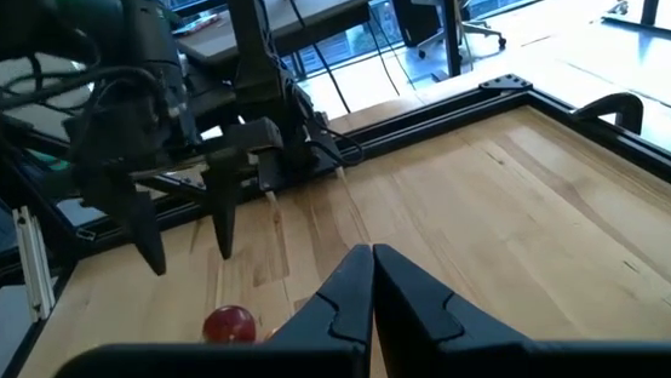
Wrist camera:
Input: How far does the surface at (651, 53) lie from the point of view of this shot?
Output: That's 2.346 meters.
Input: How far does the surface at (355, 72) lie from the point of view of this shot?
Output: That's 3.443 meters.
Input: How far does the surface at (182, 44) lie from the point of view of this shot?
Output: That's 1.007 meters.
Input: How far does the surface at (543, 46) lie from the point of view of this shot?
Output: That's 2.845 meters.
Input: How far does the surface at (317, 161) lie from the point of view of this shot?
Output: That's 0.582 meters.
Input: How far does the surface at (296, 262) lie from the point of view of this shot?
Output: That's 0.454 meters.
